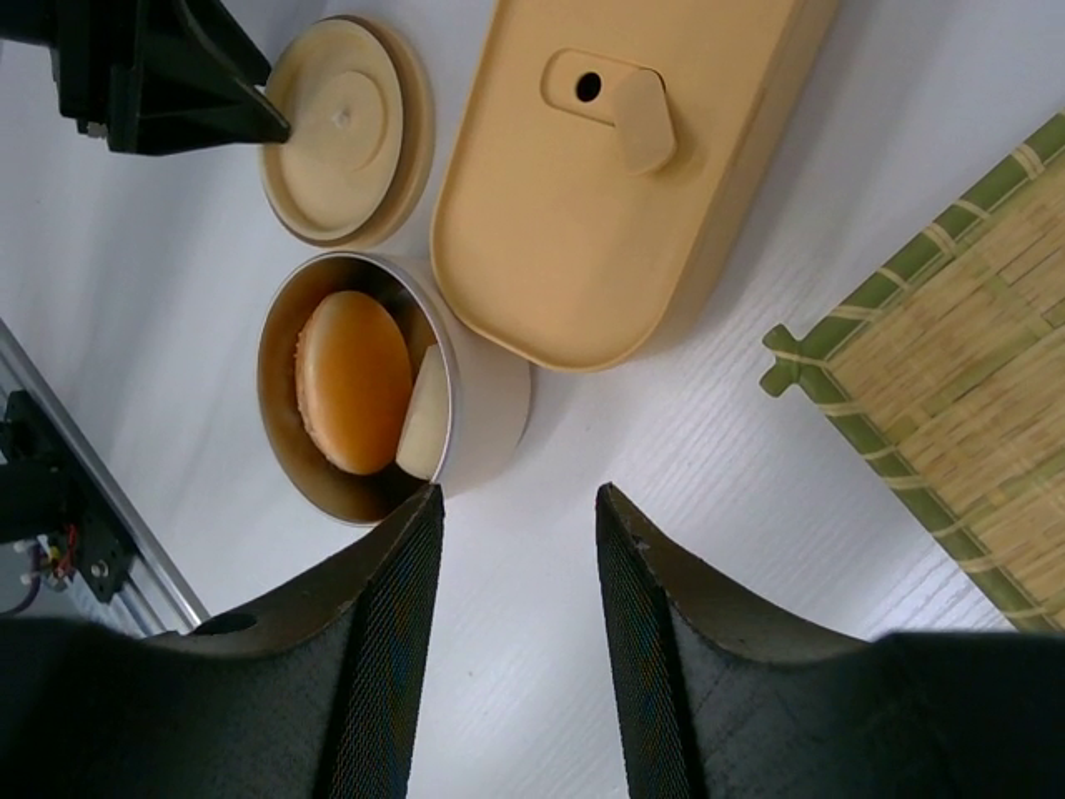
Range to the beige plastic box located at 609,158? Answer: 0.216m
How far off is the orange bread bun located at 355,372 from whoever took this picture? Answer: 0.288m
